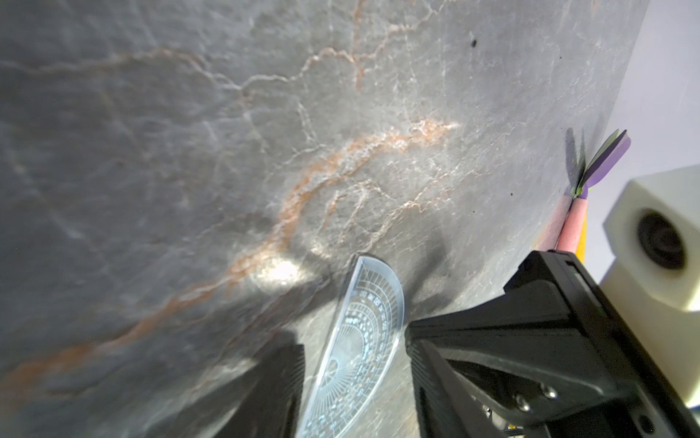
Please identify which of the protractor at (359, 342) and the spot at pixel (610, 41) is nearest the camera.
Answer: The protractor at (359, 342) is nearer.
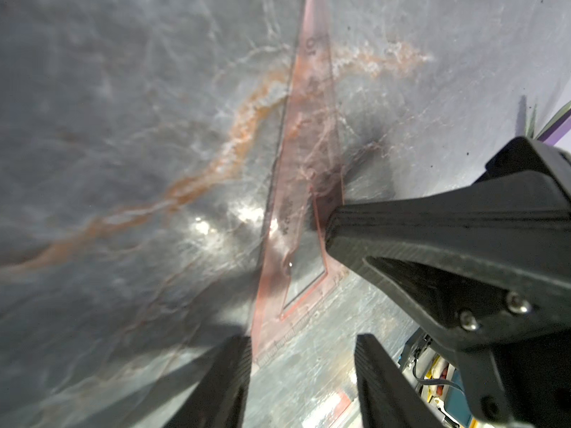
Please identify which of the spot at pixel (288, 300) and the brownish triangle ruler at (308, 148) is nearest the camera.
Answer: The brownish triangle ruler at (308, 148) is nearer.
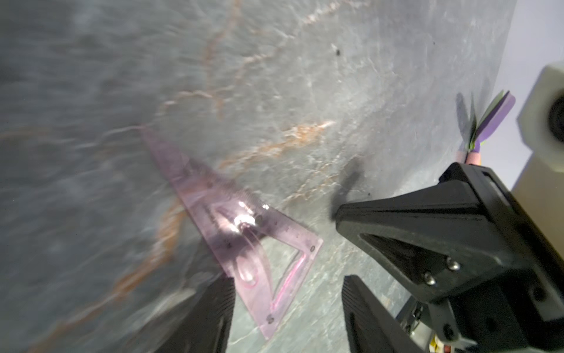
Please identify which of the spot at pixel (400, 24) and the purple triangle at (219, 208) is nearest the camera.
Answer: The purple triangle at (219, 208) is nearer.
